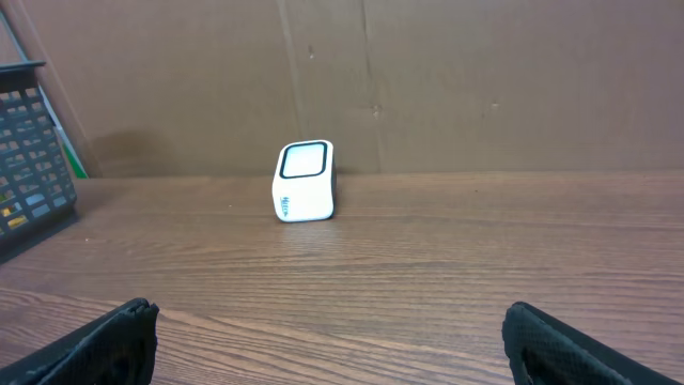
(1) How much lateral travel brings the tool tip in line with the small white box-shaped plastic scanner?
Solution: left: 0.053 metres
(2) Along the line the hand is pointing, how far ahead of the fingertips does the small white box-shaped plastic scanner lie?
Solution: ~0.407 metres
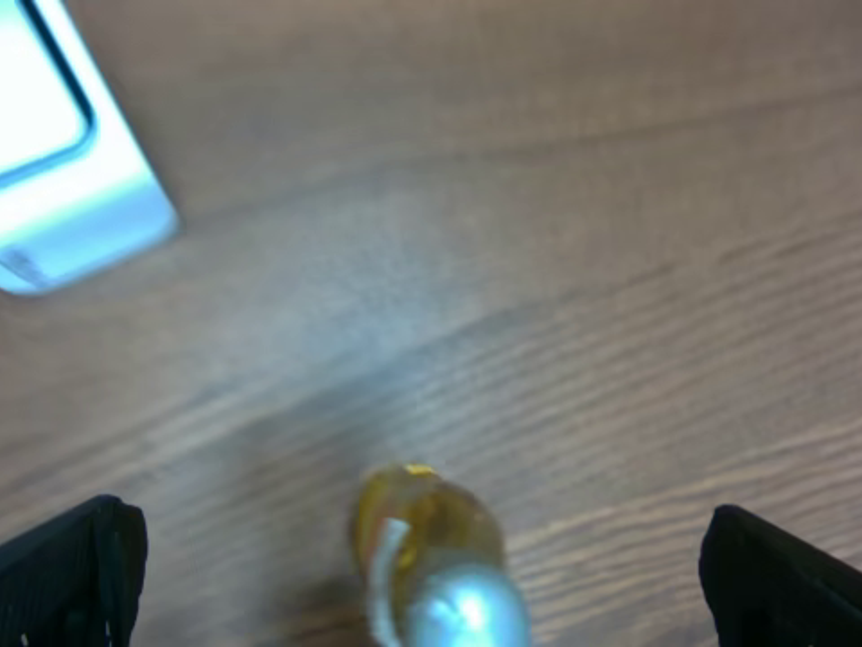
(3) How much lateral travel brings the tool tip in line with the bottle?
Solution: right: 0.007 metres
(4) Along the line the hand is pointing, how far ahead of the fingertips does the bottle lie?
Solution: ~0.027 metres
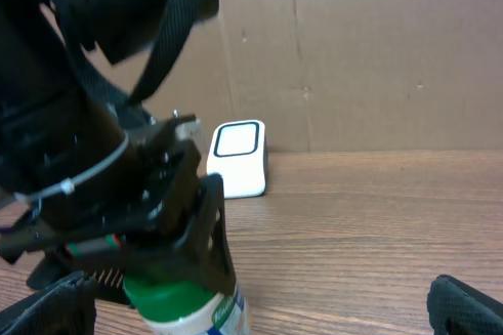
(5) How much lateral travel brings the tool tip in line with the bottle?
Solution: left: 0.047 metres
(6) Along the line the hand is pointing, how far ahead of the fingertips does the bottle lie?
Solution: ~0.076 metres
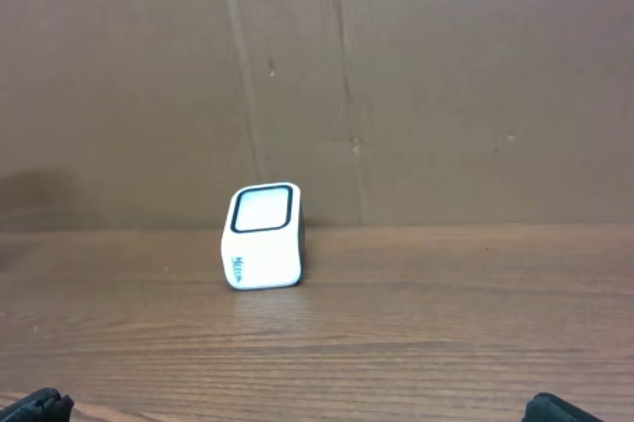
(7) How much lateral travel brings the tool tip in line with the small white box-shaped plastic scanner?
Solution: left: 0.055 metres
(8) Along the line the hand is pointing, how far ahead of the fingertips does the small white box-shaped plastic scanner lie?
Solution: ~0.422 metres
